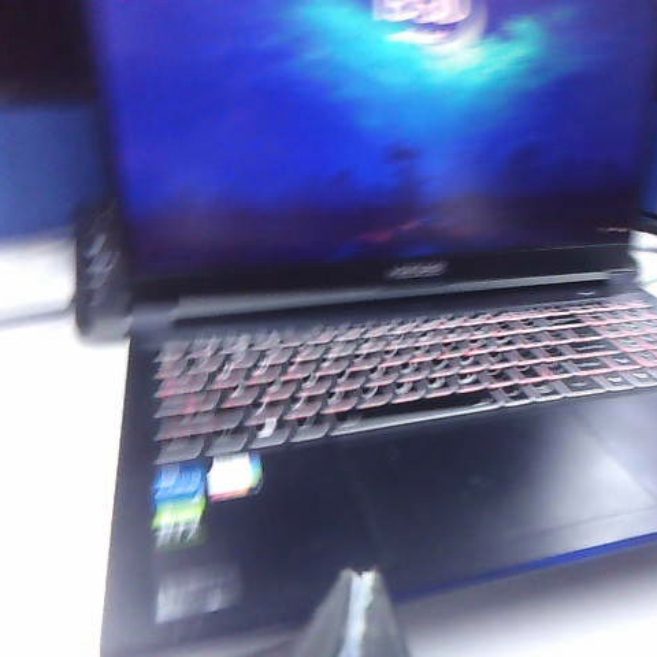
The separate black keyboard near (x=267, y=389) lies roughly 23.4 cm from the fingertips.
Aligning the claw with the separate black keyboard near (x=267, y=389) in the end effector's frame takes 7.1 cm to the left and 10.2 cm down.
